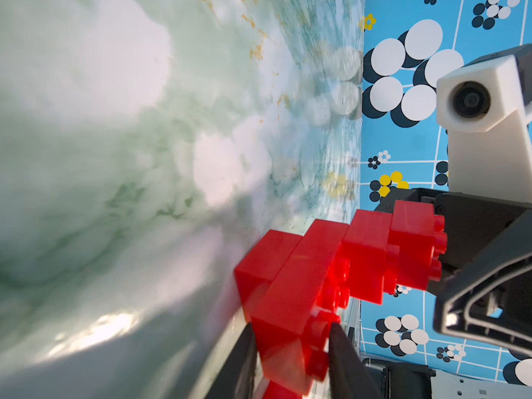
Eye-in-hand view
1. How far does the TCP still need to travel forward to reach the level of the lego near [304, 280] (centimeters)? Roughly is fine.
Approximately 1 cm.
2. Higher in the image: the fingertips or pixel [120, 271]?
Pixel [120, 271].
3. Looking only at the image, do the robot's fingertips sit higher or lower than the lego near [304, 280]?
Lower.
